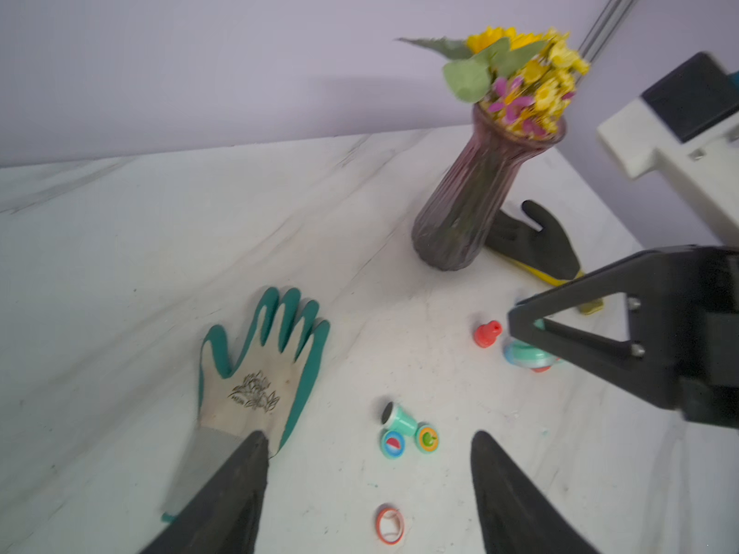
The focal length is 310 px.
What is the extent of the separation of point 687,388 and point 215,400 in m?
0.348

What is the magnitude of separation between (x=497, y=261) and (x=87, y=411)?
529 millimetres

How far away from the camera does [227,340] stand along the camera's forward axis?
0.356 meters

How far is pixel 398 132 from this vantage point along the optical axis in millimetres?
609

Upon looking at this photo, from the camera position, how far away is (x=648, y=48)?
1.855 feet

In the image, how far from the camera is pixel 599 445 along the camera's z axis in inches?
14.77

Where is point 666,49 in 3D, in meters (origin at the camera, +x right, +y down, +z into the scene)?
(0.531, -0.381, 0.543)

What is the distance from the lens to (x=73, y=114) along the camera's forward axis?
415 mm

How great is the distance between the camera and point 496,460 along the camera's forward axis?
0.271ft

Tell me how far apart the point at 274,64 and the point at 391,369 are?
1.439ft

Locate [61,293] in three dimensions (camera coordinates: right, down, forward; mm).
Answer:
(-340, 17, 348)

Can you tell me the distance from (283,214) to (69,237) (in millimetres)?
253

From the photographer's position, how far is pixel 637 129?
0.146 m

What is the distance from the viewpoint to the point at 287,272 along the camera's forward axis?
41.3cm

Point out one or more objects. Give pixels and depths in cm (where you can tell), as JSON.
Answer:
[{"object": "red ring", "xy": [389, 525]}, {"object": "vase", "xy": [465, 210], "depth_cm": 37.8}, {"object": "glove", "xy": [264, 379], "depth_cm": 33.4}]

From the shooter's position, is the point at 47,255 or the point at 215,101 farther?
the point at 215,101

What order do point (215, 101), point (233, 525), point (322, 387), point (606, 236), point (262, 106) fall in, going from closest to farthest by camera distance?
point (233, 525) < point (322, 387) < point (215, 101) < point (262, 106) < point (606, 236)

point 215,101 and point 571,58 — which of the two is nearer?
point 571,58
